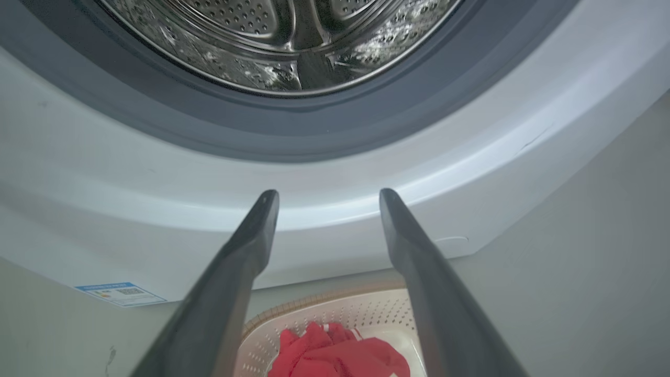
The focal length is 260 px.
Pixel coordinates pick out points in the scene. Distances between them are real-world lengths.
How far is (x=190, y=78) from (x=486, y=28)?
23.9cm

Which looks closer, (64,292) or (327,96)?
(327,96)

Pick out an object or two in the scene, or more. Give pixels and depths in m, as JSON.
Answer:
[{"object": "steel drum", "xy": [272, 42], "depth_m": 0.505}]

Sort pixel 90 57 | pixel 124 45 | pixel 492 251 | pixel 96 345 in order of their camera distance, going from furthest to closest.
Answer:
pixel 492 251 → pixel 96 345 → pixel 124 45 → pixel 90 57

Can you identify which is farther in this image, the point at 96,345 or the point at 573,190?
the point at 573,190

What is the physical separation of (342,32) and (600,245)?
2.358ft

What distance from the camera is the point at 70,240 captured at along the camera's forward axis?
0.230 m

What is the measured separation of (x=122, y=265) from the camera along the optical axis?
283 millimetres

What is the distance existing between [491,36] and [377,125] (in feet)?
0.322

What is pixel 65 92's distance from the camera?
14.7 centimetres

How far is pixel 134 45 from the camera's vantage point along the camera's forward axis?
193 millimetres

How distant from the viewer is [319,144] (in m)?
0.215

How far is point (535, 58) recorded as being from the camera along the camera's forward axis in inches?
7.15

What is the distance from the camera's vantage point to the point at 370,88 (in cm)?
24.9

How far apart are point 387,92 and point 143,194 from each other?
23.2cm

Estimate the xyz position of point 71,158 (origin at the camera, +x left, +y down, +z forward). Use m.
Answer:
(0.192, -0.017, 0.182)

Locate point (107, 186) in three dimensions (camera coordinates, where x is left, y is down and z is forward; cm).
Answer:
(18.4, 0.4, 20.5)

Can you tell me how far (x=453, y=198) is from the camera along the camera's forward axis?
27.9 centimetres
